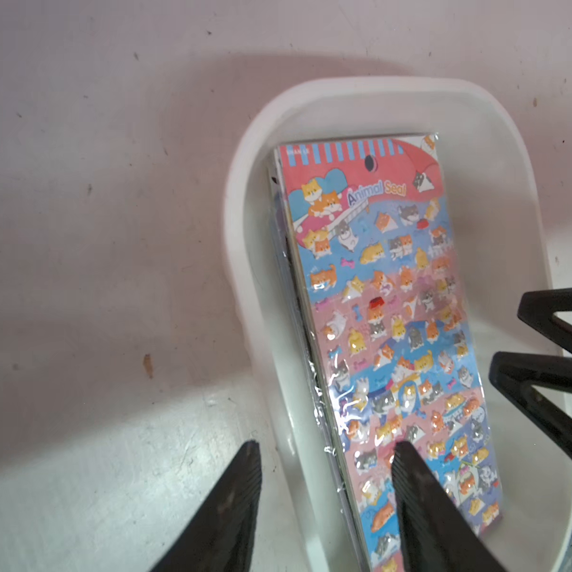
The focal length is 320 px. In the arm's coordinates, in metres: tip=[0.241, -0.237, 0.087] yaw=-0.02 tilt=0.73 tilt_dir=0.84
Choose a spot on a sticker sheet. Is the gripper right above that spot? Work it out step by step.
Sticker sheet: at (366, 203)
Going straight down, the gripper lands at: (249, 398)
Error right in the picture ≈ 0.044 m
Error up in the picture ≈ 0.089 m
Picture right, in the arm's axes = (cos(yaw), sin(yaw)) = (cos(-0.02), sin(-0.02)) = (1.000, -0.020)
Picture up, in the arm's axes = (-sin(yaw), cos(yaw)) = (0.020, 1.000)
Move = error right × picture right + error up × picture up = 0.044 × (1.000, -0.020) + 0.089 × (0.020, 1.000) = (0.046, 0.088) m
Goal = tip + move = (0.241, -0.237) + (0.046, 0.088) = (0.287, -0.149) m
Length of the move = √(0.046² + 0.088²) = 0.099 m
Lined up (within 0.02 m)? 0.099 ≥ 0.02, so no
